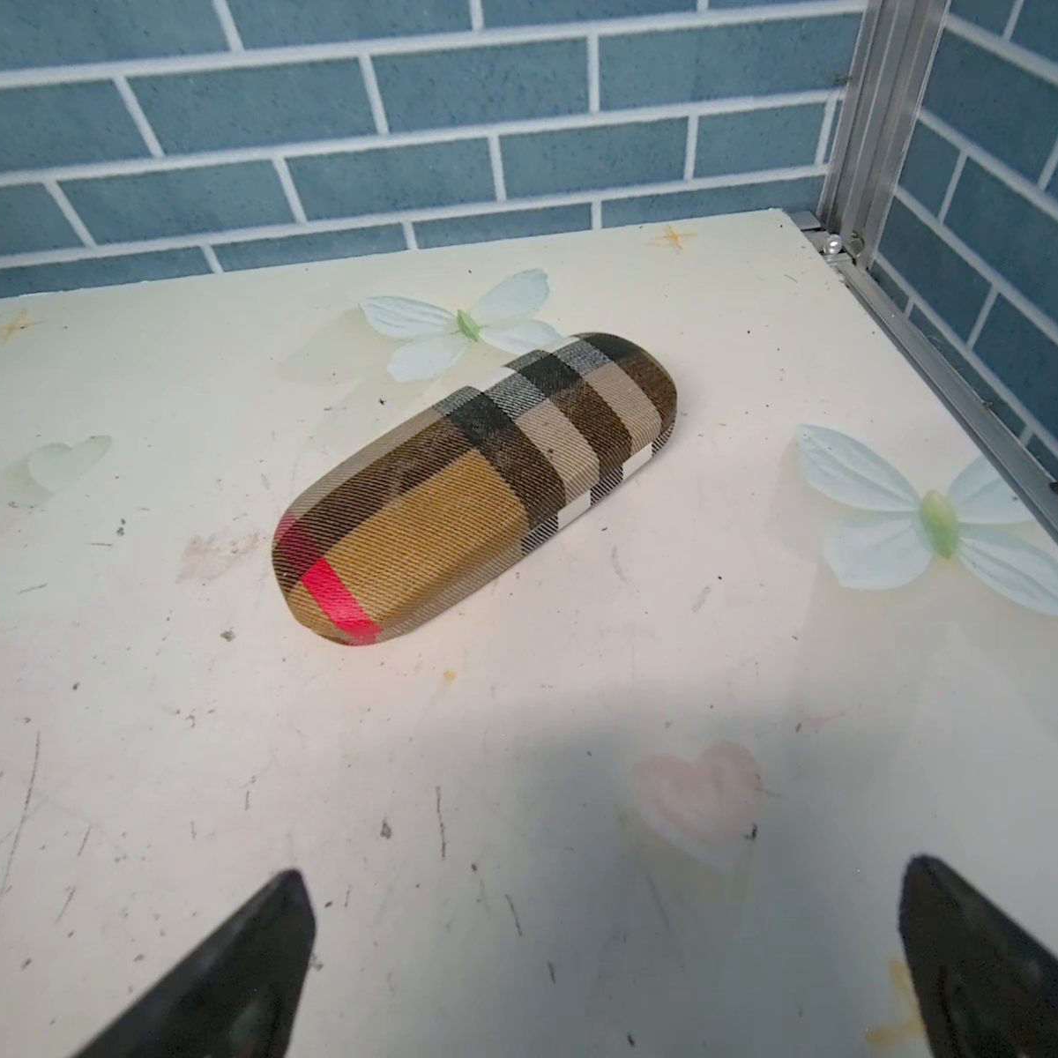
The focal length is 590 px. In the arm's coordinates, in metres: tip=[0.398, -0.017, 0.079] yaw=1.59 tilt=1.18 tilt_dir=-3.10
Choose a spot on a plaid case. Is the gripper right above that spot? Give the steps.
Plaid case: at (471, 486)
Where the gripper would land: (603, 966)
Gap right in the image ≈ -0.042 m
Gap up in the image ≈ 0.122 m
Image right, in the arm's axes = (cos(yaw), sin(yaw)) = (cos(1.59), sin(1.59)) = (-0.019, 1.000)
Image up, in the arm's axes = (-sin(yaw), cos(yaw)) = (-1.000, -0.019)
Move = gap right · image right + gap up · image up = -0.042 · (-0.019, 1.000) + 0.122 · (-1.000, -0.019) = (-0.121, -0.044) m
Goal = tip + move = (0.398, -0.017) + (-0.121, -0.044) = (0.277, -0.061) m
Distance to move = √((-0.121)² + (-0.044)²) = 0.129 m
Lined up (within 0.02 m)? 0.129 ≥ 0.02, so no
